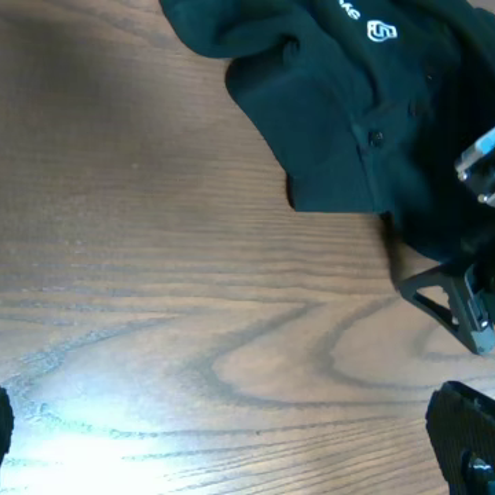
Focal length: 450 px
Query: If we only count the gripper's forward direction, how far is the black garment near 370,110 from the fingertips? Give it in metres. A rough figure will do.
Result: Around 0.26 metres.
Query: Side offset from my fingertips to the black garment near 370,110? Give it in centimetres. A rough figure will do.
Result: 11 centimetres to the right.
